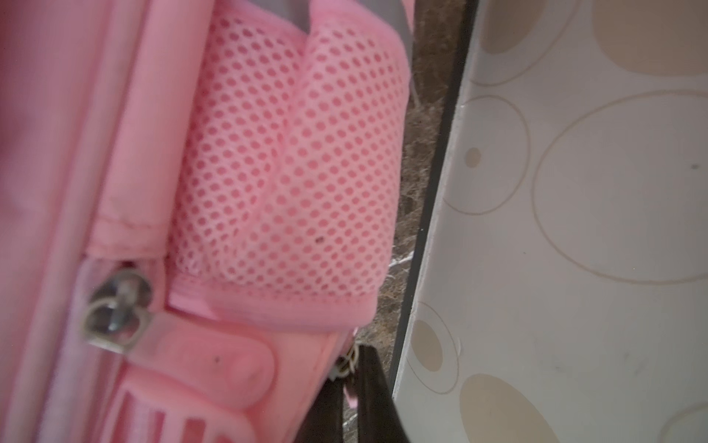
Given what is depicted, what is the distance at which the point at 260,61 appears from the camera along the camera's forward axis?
64mm

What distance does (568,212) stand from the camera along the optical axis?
19.1 cm

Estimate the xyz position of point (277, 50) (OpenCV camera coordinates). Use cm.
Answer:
(-1.9, -4.1, 6.5)

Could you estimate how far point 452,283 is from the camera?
28.0 cm

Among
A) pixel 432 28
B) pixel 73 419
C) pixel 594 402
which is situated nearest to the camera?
pixel 73 419

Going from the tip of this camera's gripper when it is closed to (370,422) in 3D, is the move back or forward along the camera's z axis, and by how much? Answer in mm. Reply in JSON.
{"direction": "back", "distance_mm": 34}

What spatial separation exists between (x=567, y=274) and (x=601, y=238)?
3.5 cm

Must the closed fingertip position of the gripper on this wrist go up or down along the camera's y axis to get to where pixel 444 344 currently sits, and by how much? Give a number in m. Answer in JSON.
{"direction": "down", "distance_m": 0.090}

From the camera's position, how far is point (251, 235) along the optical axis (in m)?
0.066

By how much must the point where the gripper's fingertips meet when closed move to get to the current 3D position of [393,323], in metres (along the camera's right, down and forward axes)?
(0.040, 0.043, 0.147)

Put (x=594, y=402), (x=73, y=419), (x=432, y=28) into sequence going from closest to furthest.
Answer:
(x=73, y=419) → (x=432, y=28) → (x=594, y=402)

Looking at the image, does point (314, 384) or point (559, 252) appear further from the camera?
point (559, 252)

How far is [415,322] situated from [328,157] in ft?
1.031

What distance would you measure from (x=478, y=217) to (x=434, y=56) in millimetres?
144

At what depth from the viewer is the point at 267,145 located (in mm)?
68

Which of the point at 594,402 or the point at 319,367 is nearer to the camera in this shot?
the point at 319,367

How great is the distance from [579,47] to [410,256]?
0.185 meters

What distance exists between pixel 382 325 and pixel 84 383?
207 mm

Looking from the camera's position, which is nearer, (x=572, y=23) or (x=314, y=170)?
(x=314, y=170)

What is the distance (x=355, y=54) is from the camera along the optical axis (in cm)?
6.5

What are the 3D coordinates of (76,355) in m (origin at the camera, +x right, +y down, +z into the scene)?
(-0.065, 0.029, 0.058)

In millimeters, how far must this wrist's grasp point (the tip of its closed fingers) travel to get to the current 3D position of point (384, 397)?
28

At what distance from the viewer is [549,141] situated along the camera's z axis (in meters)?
0.194

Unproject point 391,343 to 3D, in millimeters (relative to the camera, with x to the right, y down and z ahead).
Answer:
(41, 116, 254)

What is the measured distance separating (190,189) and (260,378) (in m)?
0.052

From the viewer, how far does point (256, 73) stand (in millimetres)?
64

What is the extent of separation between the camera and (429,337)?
0.317 metres
